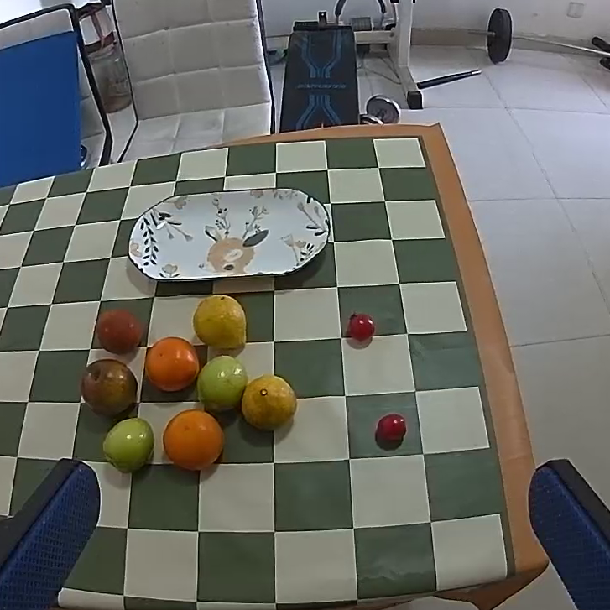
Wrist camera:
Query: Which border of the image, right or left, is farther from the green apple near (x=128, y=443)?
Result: Right
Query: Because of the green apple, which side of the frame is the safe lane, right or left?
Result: Right
